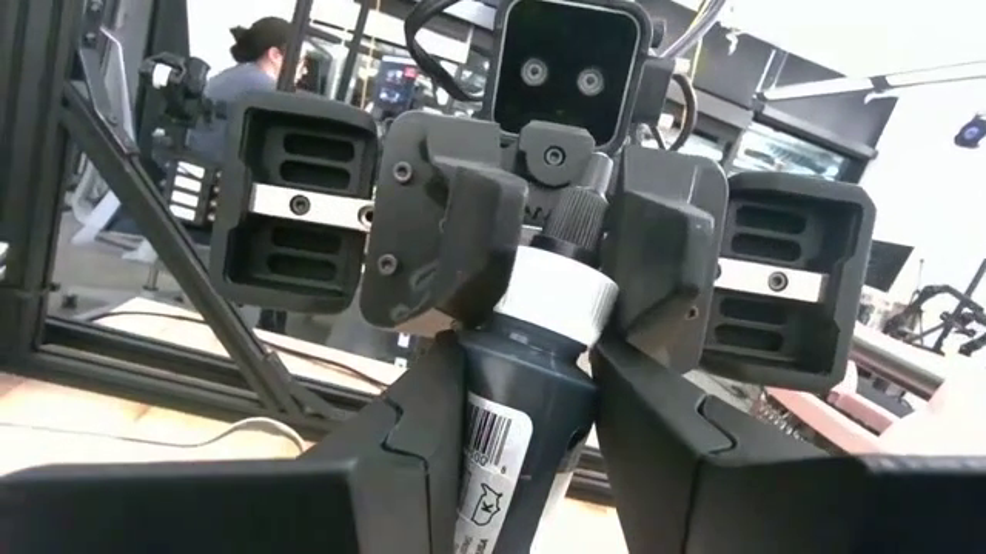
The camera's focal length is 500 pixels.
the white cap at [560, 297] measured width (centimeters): 1.3
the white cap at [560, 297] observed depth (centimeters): 9.1
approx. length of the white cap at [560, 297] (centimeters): 2.0
